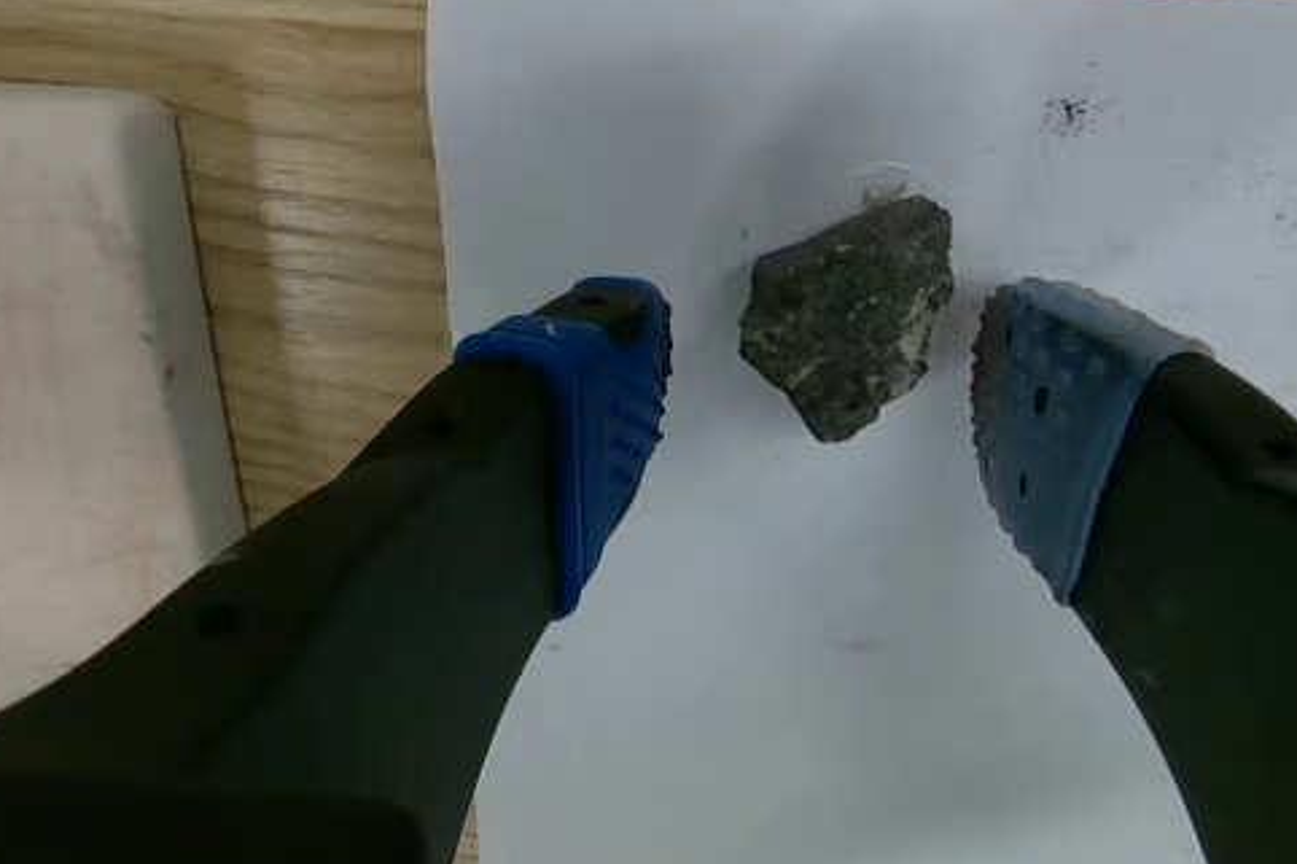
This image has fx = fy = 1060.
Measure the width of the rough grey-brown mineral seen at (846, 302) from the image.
Around 2.4cm.
